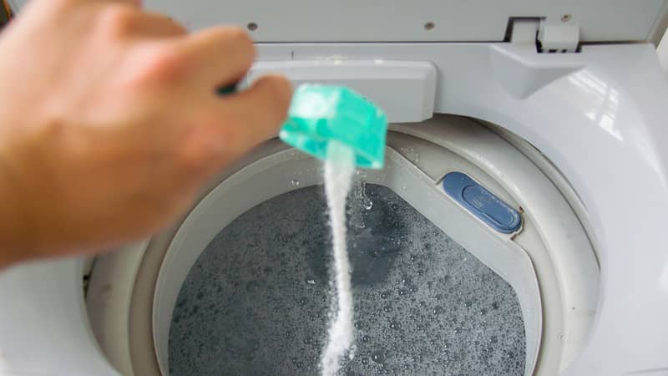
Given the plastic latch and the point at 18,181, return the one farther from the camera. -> plastic latch
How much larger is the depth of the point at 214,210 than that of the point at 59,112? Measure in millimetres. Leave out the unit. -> 475
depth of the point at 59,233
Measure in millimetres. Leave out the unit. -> 512
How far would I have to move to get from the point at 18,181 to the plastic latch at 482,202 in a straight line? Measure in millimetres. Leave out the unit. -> 536
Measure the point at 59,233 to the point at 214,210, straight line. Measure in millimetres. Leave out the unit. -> 474
